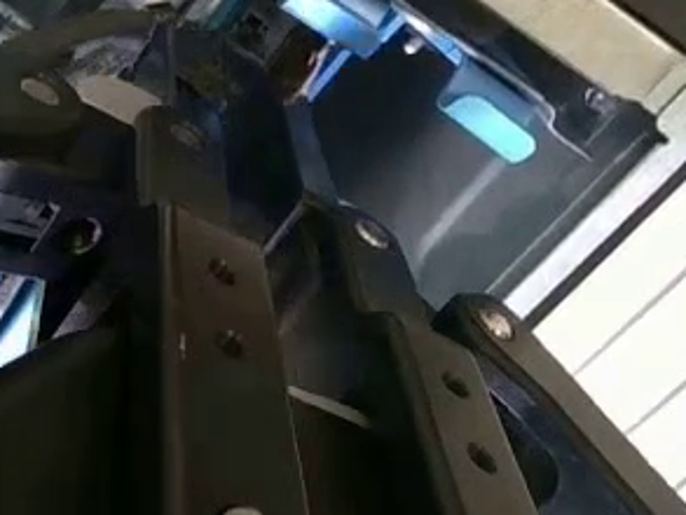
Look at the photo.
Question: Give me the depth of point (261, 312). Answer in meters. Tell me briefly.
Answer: In this image, the depth of point (261, 312) is roughly 0.090 meters.

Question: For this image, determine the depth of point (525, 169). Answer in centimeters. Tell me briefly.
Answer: The camera is separated from point (525, 169) by 18.7 centimeters.

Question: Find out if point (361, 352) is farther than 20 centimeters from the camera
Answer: nope

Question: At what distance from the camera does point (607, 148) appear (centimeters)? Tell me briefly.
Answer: Point (607, 148) has a depth from the camera of 16.1 centimeters.

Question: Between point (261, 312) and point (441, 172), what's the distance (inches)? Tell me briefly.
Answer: The distance from point (261, 312) to point (441, 172) is 5.1 inches.

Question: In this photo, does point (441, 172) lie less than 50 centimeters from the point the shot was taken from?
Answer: yep

